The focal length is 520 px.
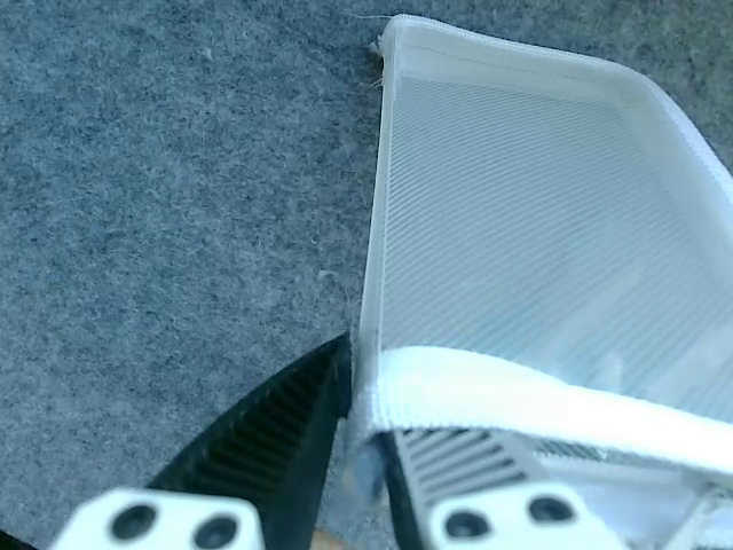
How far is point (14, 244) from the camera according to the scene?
0.861 ft

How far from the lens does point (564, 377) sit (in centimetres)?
20.4

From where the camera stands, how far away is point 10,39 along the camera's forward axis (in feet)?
0.820

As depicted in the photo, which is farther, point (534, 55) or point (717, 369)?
point (534, 55)

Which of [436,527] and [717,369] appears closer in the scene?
[436,527]

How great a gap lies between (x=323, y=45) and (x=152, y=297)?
0.152 metres

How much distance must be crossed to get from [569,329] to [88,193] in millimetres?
236

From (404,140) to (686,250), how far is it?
5.32 inches

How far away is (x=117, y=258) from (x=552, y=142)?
0.222 metres

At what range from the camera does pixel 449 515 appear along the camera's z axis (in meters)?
0.072

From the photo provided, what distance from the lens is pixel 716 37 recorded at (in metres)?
0.254

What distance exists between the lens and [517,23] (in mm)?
252

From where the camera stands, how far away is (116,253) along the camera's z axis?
0.264 m

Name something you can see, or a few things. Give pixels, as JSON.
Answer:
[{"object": "white mesh pouch", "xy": [540, 230]}]

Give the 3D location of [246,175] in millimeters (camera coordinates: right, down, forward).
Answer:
(-60, -50, 259)

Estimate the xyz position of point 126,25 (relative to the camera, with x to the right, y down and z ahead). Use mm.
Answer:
(-116, -121, 250)

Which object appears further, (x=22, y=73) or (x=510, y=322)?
(x=22, y=73)

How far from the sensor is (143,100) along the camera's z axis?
255 millimetres
